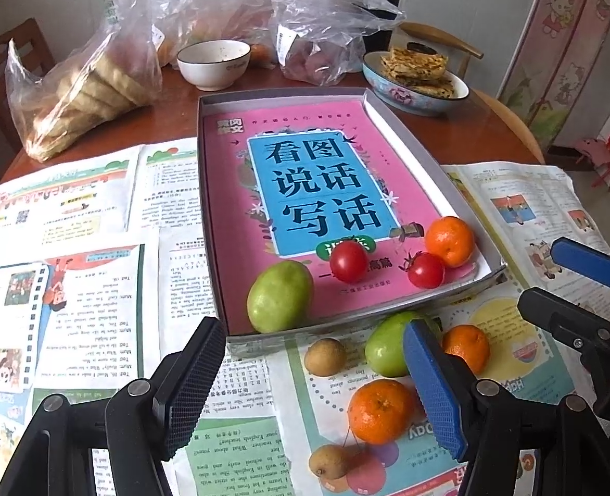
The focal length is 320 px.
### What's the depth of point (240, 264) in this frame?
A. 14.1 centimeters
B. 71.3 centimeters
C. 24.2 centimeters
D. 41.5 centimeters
C.

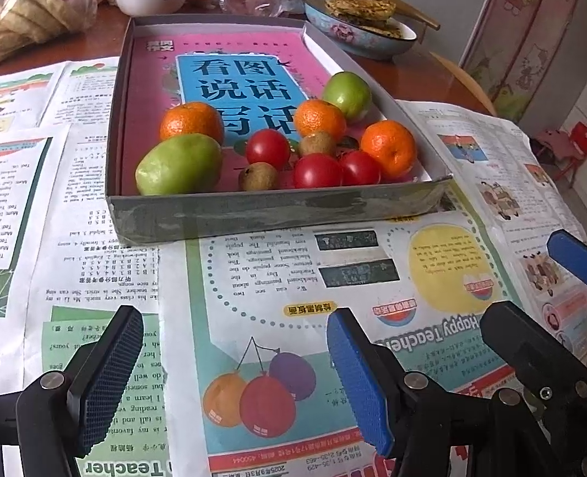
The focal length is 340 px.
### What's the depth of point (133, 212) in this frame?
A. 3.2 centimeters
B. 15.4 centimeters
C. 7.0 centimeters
B.

